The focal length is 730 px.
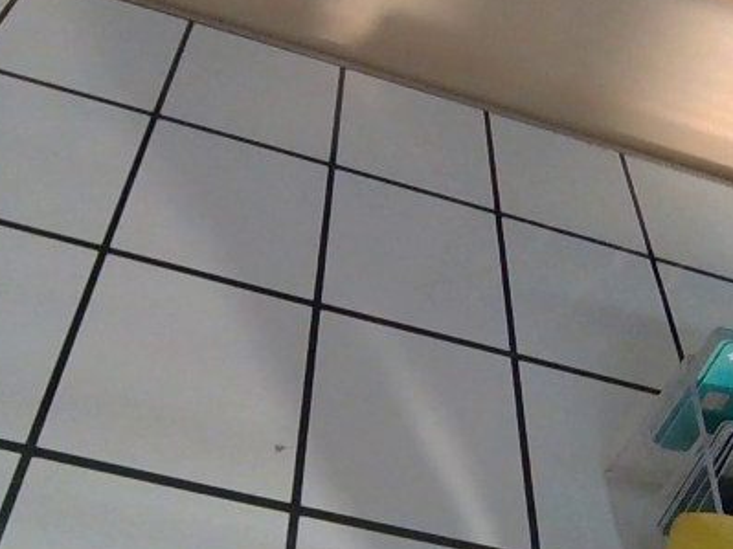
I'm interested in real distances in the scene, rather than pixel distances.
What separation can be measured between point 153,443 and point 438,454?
0.387 feet

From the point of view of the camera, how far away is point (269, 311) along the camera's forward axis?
1.065 feet

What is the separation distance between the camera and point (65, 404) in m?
0.263

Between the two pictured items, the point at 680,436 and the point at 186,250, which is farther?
the point at 186,250

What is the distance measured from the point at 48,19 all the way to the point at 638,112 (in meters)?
0.398

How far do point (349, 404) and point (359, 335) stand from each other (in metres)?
0.038

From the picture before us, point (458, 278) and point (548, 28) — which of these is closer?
point (458, 278)

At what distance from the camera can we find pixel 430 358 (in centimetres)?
34.0

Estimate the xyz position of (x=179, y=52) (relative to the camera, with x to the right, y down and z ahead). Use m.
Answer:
(-0.111, -0.132, 0.423)

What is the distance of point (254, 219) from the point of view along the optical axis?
0.358 m

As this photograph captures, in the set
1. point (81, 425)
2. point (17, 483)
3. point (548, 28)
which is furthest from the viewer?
point (548, 28)

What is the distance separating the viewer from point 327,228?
37.1cm

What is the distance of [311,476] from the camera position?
0.281m

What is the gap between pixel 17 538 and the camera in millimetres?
228

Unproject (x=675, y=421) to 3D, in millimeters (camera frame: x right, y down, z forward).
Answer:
(123, 59, 304)

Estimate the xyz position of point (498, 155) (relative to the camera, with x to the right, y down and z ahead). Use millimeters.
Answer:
(81, -74, 464)

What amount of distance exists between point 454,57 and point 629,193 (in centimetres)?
14.6

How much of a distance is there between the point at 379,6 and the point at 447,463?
12.10 inches

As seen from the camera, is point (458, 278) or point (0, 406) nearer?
point (0, 406)

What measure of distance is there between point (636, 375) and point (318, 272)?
0.556 ft

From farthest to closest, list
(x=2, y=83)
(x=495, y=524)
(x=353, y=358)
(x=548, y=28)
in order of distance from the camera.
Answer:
(x=548, y=28)
(x=2, y=83)
(x=353, y=358)
(x=495, y=524)

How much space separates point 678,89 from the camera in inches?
20.57

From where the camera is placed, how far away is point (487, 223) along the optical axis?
41.8 centimetres
